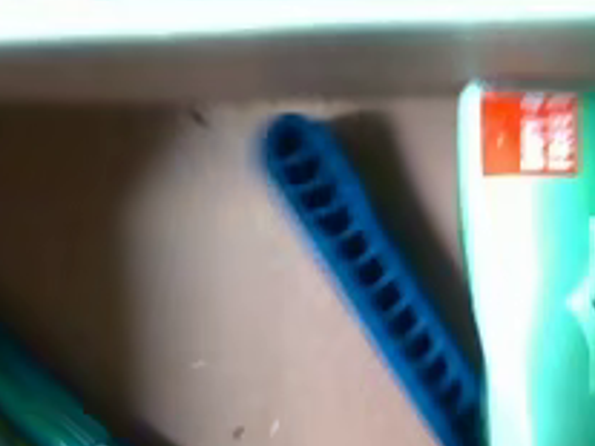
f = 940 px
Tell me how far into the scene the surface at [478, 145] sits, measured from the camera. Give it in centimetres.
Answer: 11.9 centimetres
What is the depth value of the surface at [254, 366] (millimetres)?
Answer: 159 millimetres
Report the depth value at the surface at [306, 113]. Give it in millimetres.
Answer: 153 millimetres
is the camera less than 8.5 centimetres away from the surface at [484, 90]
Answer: no
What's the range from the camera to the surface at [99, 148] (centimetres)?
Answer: 16.4 centimetres
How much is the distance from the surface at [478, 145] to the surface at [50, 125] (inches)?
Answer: 3.1 inches
